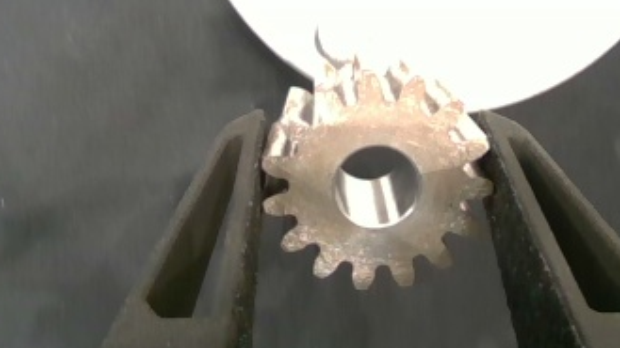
The point at (492, 177) nearer to the lens than the point at (236, 0)?
Yes
the depth at the point at (375, 301)? Answer in cm. Digits only.
19.7
Which is farther from the spot the photo was taken from, the point at (521, 332) or the point at (277, 324)?
point at (277, 324)
Which has the larger distance to the camera, the point at (97, 153) or the point at (296, 125)?
point at (97, 153)
Between the point at (296, 125) and the point at (277, 324), what's the distance? Answer in cm. Digits only.
11.3
